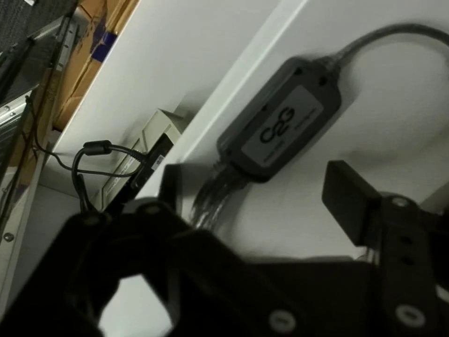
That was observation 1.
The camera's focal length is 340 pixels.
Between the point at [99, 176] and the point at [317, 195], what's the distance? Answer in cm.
38.2

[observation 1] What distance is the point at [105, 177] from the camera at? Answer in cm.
49.2

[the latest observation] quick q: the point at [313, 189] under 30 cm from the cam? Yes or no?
Yes.

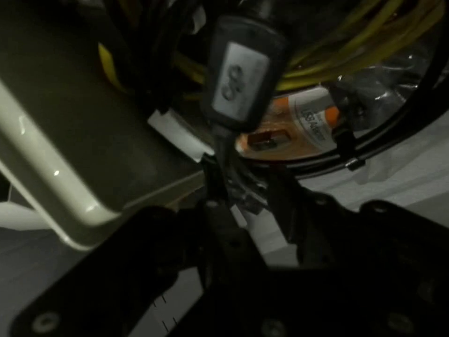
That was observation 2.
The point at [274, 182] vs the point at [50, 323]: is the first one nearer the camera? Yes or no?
No.

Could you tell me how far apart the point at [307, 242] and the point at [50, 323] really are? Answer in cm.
8.0

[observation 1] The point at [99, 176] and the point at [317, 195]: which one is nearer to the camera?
point at [317, 195]

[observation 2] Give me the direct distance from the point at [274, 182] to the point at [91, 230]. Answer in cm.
8.4

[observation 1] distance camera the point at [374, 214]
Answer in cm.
12.9

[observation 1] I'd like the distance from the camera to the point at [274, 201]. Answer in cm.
18.1

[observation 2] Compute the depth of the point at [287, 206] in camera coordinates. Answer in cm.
14.5

